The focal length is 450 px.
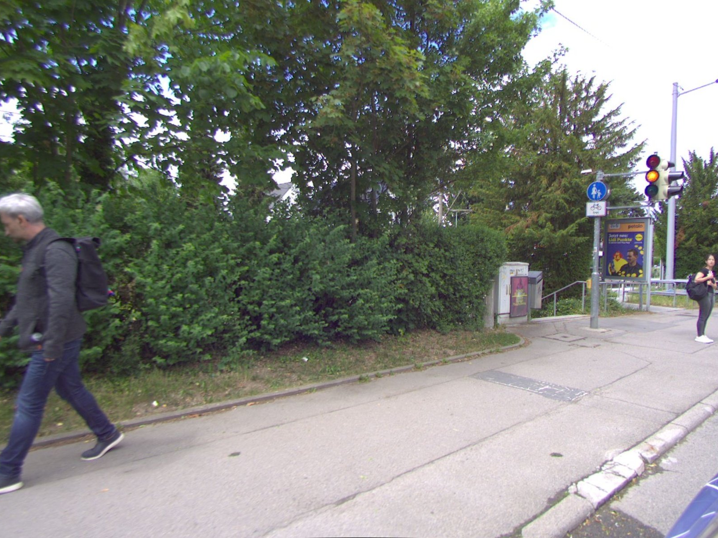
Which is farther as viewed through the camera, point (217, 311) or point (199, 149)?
point (199, 149)

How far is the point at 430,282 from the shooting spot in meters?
7.96

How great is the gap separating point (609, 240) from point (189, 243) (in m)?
14.6

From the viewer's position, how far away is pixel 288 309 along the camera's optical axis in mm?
5841

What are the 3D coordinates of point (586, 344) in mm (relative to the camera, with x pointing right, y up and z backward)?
(4089, -1310, -8007)

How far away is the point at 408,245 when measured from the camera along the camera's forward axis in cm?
791

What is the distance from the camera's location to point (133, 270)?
4751 mm

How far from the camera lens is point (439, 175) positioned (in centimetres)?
944

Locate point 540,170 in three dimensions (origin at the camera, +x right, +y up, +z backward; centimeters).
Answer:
(555, 292, -1358)

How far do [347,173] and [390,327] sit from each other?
2597mm

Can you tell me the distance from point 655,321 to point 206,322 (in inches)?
430

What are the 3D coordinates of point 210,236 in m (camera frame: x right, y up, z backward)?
(-1.77, 0.38, -5.33)

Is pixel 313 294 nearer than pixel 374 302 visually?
Yes

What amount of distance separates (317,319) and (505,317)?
493 cm

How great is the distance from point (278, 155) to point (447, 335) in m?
4.50

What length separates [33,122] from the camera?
5.07 meters

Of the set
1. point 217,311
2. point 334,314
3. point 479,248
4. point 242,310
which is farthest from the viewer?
point 479,248

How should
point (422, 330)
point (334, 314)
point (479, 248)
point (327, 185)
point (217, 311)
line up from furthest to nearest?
point (479, 248) > point (422, 330) > point (327, 185) > point (334, 314) > point (217, 311)

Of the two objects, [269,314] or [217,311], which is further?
[269,314]

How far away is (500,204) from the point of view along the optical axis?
583 inches

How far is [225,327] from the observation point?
6266mm

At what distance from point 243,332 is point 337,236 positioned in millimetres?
1921

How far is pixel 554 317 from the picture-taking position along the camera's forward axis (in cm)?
1136
